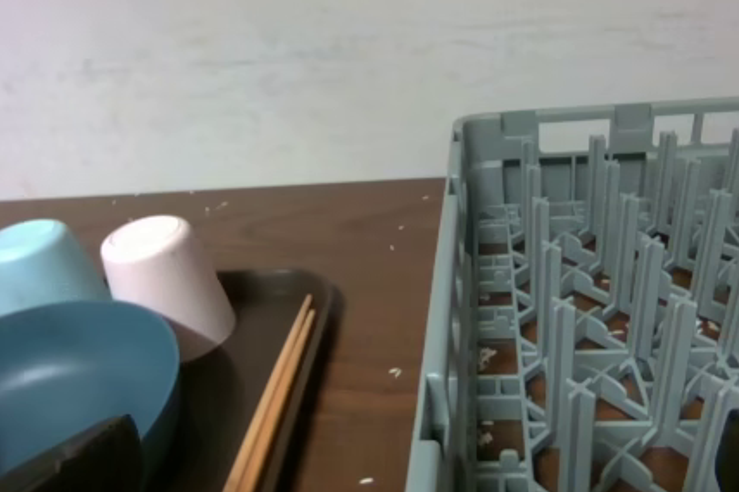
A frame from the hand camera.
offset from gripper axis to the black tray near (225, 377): 13.6 cm to the left, then 15.0 cm down.
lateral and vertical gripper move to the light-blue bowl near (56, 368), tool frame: 24.6 cm to the left, then 14.5 cm down.
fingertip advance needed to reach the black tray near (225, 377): 22.4 cm.
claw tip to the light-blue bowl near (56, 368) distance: 36.3 cm.
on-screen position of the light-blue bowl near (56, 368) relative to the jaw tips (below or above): Above.
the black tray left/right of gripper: Left.
